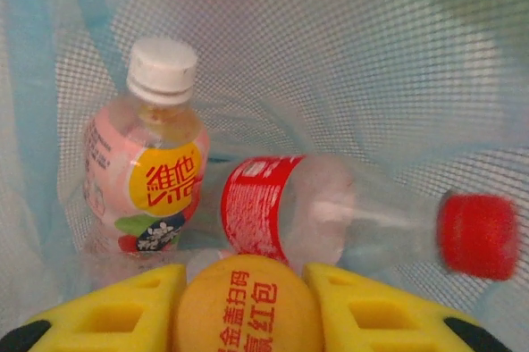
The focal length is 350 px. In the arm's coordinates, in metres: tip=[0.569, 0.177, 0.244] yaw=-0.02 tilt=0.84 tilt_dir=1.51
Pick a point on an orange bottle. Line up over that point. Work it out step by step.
Orange bottle: pixel (247, 314)
Spot straight below the gripper: (244, 282)
Error right in the picture ~ -0.001 m
Error up in the picture ~ -0.007 m
Picture right, in the arm's axes = (cos(yaw), sin(yaw)) = (cos(-0.02), sin(-0.02)) = (1.000, -0.020)
Picture up, in the arm's axes = (-sin(yaw), cos(yaw)) = (0.020, 1.000)
Move = error right * picture right + error up * picture up = -0.001 * (1.000, -0.020) + (-0.007) * (0.020, 1.000) = (-0.001, -0.007) m
Target = tip + move = (0.569, 0.177) + (-0.001, -0.007) = (0.568, 0.170) m
Length of the move = sqrt((-0.001)**2 + (-0.007)**2) = 0.007 m
Lined up before the move (within 0.02 m)? 0.007 < 0.02, so yes
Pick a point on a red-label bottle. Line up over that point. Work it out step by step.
Red-label bottle: pixel (314, 216)
Spot straight below the gripper: (244, 282)
Error right in the picture ~ 0.033 m
Error up in the picture ~ 0.028 m
Picture right, in the arm's axes = (cos(yaw), sin(yaw)) = (cos(-0.02), sin(-0.02)) = (1.000, -0.020)
Picture up, in the arm's axes = (-sin(yaw), cos(yaw)) = (0.020, 1.000)
Move = error right * picture right + error up * picture up = 0.033 * (1.000, -0.020) + 0.028 * (0.020, 1.000) = (0.034, 0.027) m
Target = tip + move = (0.569, 0.177) + (0.034, 0.027) = (0.603, 0.204) m
Length of the move = sqrt(0.034**2 + 0.027**2) = 0.043 m
Lined up before the move (within 0.02 m)? 0.043 >= 0.02, so no
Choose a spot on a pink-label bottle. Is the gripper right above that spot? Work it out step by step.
Pink-label bottle: pixel (146, 177)
Spot straight below the gripper: (244, 282)
Error right in the picture ~ -0.041 m
Error up in the picture ~ 0.046 m
Picture right, in the arm's axes = (cos(yaw), sin(yaw)) = (cos(-0.02), sin(-0.02)) = (1.000, -0.020)
Picture up, in the arm's axes = (-sin(yaw), cos(yaw)) = (0.020, 1.000)
Move = error right * picture right + error up * picture up = -0.041 * (1.000, -0.020) + 0.046 * (0.020, 1.000) = (-0.040, 0.047) m
Target = tip + move = (0.569, 0.177) + (-0.040, 0.047) = (0.529, 0.224) m
Length of the move = sqrt((-0.040)**2 + 0.047**2) = 0.062 m
Lined up (within 0.02 m)? 0.062 >= 0.02, so no
